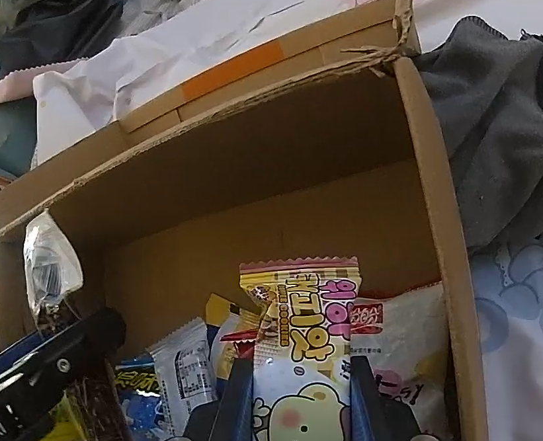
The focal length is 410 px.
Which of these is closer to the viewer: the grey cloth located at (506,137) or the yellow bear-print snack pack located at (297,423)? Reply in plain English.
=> Between the grey cloth located at (506,137) and the yellow bear-print snack pack located at (297,423), the one closer to the camera is the yellow bear-print snack pack.
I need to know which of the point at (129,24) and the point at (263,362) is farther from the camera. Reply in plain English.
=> Measured from the camera, the farther of the point at (129,24) and the point at (263,362) is the point at (129,24).
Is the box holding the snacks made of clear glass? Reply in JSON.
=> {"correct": false, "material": "cardboard"}
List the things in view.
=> Cardboard box, snack packets, cloths, black gripper
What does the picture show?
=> A black gripper reaches into an open cardboard box of snack packets, with a yellow and white cartoon-print pack between its fingers and cloth around the box.
